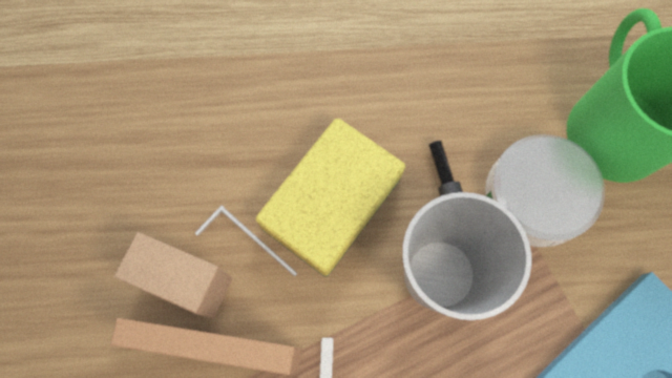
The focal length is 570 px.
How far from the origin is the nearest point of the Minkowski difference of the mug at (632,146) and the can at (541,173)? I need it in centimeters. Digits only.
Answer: 0.7
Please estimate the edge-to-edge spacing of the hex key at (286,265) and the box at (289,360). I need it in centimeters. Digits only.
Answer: 5.3
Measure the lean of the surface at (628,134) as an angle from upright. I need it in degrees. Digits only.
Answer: 0
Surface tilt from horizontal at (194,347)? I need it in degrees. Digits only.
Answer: 0
